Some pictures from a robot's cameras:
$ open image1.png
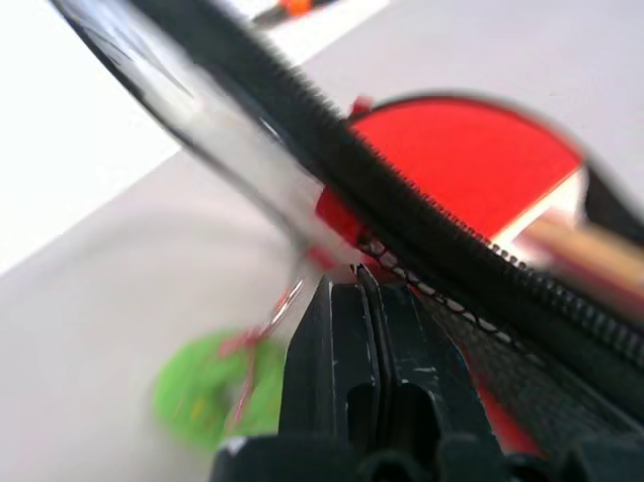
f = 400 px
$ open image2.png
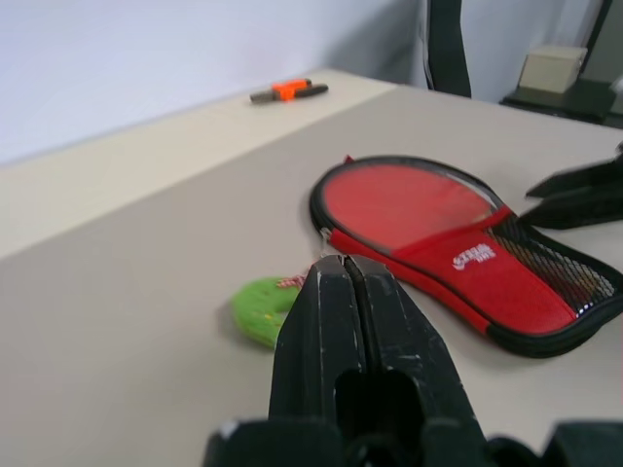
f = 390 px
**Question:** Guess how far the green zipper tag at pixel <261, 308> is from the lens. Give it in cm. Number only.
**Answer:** 25.3

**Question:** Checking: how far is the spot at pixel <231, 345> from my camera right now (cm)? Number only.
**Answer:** 24.2

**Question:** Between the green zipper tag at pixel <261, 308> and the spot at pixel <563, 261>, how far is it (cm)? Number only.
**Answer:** 23.4

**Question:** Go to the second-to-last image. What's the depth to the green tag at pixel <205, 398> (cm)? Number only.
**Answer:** 20.2

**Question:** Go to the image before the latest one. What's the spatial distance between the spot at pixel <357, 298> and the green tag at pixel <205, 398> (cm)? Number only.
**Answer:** 15.9

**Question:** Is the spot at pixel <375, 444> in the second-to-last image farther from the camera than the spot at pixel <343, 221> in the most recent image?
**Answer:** no

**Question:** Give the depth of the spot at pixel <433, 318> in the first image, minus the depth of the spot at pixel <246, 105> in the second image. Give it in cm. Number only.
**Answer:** -57.8

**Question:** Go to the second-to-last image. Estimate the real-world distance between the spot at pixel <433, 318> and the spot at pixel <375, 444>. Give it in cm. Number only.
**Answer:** 2.4

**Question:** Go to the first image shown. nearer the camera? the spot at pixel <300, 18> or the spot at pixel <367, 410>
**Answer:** spot at pixel <367, 410>

